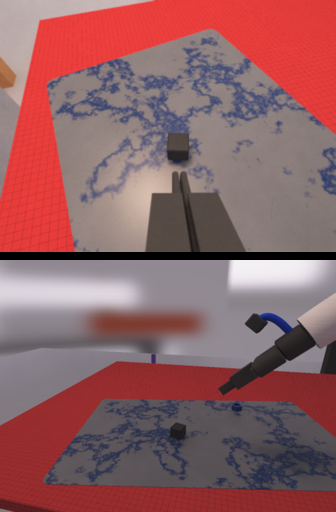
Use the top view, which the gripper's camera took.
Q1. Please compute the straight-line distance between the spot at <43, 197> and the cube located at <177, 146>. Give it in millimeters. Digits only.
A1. 204

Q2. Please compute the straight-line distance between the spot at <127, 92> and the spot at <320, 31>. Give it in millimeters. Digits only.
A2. 477

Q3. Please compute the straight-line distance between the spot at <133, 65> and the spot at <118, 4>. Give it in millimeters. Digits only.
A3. 2253

